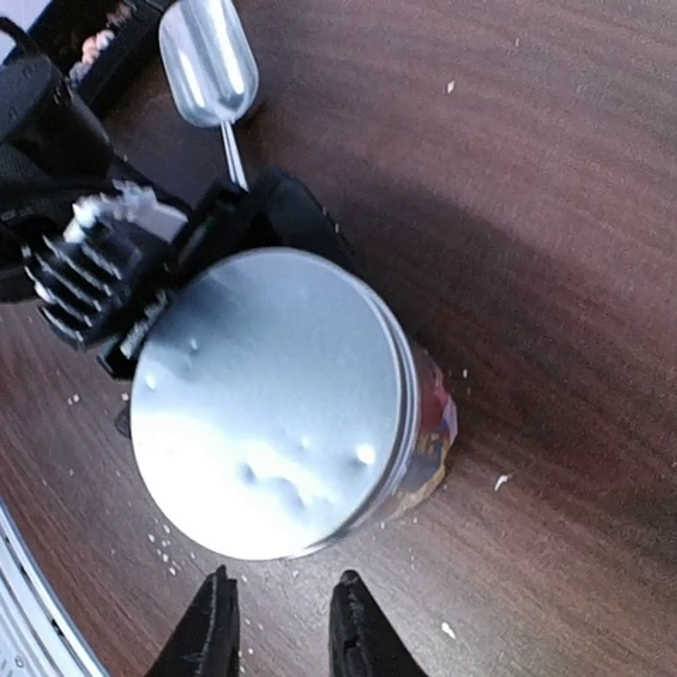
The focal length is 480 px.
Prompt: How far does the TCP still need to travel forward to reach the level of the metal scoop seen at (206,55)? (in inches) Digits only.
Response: 10.4

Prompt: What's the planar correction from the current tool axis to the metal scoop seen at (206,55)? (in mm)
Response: left: 48, up: 145

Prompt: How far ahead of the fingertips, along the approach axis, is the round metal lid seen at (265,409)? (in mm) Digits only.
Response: 40

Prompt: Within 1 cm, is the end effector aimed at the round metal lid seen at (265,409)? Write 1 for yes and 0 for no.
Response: 0

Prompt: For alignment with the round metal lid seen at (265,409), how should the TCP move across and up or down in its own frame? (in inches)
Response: left: 0.2, up: 0.9

